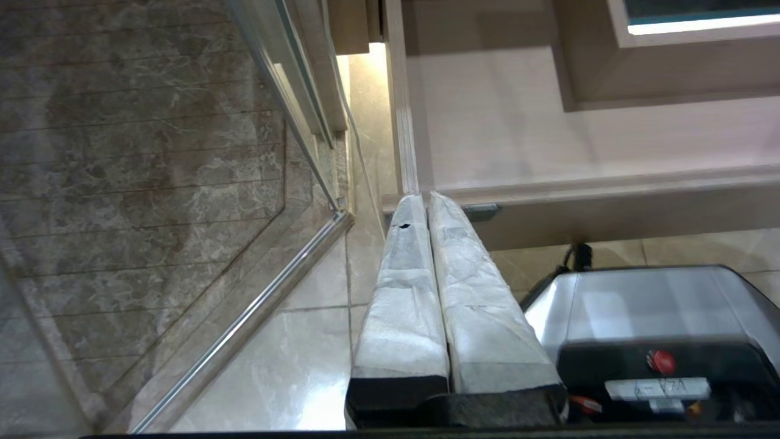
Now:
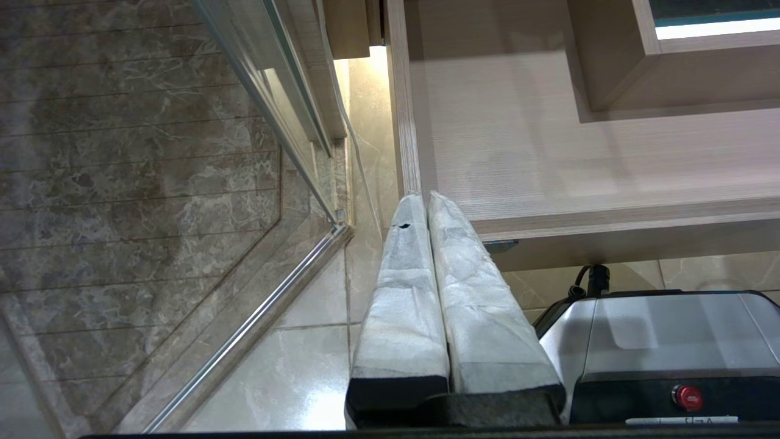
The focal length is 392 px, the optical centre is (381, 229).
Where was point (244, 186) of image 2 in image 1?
[250, 177]
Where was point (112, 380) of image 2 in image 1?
[125, 359]
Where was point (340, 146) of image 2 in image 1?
[341, 139]
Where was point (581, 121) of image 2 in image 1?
[566, 110]
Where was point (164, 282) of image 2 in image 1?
[174, 267]
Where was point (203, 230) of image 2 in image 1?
[211, 218]
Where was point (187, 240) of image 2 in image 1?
[196, 227]
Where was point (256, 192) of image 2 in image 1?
[261, 182]
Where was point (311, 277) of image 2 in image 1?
[314, 261]
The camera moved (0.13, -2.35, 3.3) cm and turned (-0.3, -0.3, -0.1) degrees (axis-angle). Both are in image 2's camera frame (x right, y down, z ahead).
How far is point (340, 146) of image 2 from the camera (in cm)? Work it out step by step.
Same point in image 1: (341, 139)
Lens distortion: small
Corrected for the turn = (341, 139) rotated by (0.3, 0.3, 0.1) degrees = (343, 137)
Shift in y = 137 − 146 = -9 px, too small to triangulate
Depth ≈ 61.8 cm
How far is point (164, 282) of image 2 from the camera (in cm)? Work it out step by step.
Same point in image 1: (174, 267)
Lens distortion: small
Corrected for the turn = (174, 267) rotated by (0.3, 0.3, 0.1) degrees = (177, 264)
Shift in y = 264 − 282 = -18 px
Pixels from centre = 264 − 229 = 35 px
Depth = (focal length × move down − pixels from centre × move ahead) / shift = (392 × (-2.35) − 35 × 3.3) / (-18) = (-921.2 − 115.5) / (-18) = -1036.7 / (-18) = 57.6 cm
